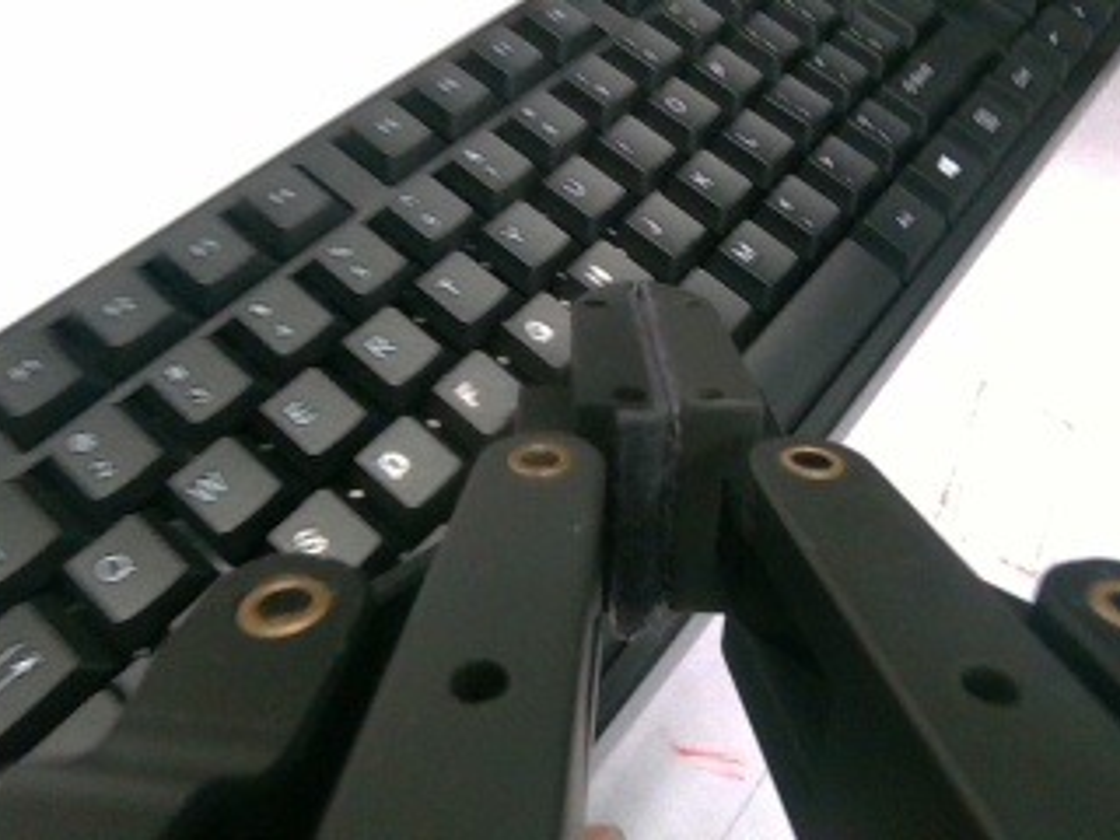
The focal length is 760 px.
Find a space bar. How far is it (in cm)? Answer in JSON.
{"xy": [806, 344], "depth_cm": 15.7}
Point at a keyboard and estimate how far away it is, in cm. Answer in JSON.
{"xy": [239, 407], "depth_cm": 13.5}
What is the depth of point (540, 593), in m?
0.062
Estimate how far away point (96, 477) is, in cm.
12.4
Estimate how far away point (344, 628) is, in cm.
6.1
